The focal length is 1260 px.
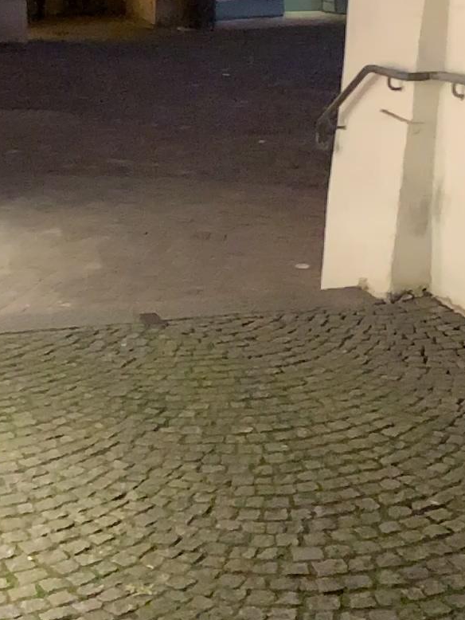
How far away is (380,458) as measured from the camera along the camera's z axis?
3.33 m

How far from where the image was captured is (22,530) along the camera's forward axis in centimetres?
296

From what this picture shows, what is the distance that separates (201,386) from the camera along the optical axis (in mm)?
3909

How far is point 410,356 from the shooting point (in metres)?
4.13

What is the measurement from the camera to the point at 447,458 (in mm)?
3319

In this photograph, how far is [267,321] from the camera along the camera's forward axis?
15.0 feet
